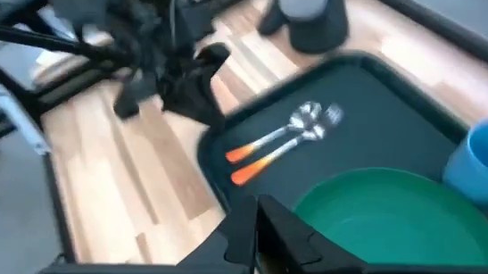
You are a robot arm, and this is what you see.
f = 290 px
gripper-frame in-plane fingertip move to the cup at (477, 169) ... 268 mm to the right, 68 mm down.
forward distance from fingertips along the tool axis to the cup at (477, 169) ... 201 mm.
